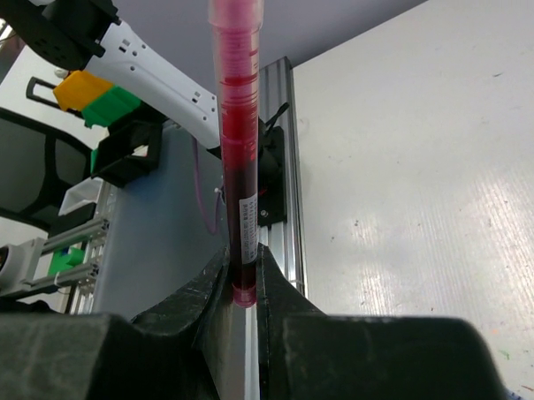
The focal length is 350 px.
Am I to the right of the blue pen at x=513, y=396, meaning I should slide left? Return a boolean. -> false
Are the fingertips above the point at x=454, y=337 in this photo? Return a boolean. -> true
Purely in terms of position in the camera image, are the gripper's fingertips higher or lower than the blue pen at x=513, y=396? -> higher
